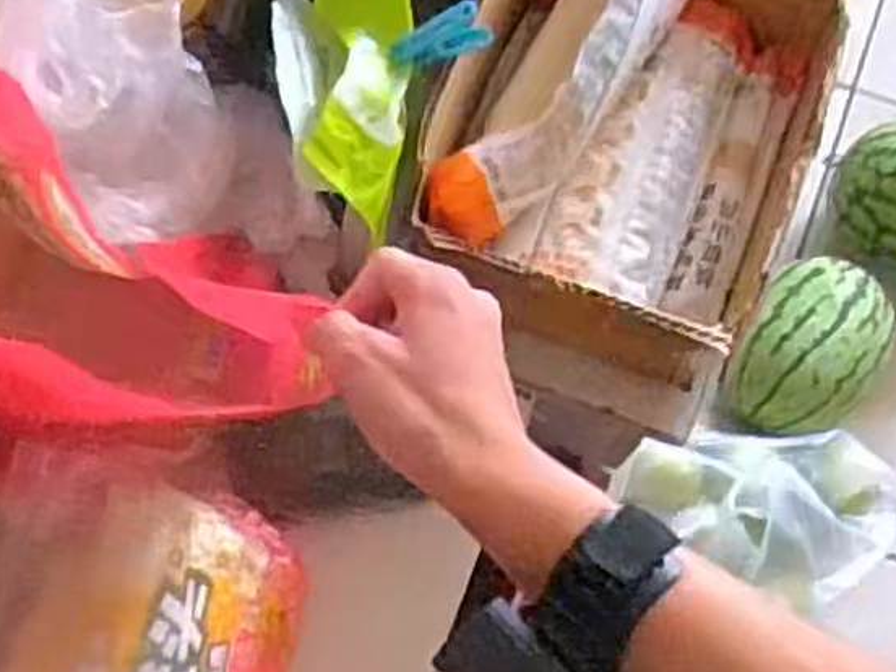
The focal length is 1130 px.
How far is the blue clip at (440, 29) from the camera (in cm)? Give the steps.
Opposite edges: (388, 57), (477, 12)
True size: about 5.5 cm
Apparent size = sqrt((477 - 388)^2 + (57 - 12)^2) = 100 px
Depth = focal length * true size / apparent size = 1130 * 5.5 / 100 = 62.1 cm
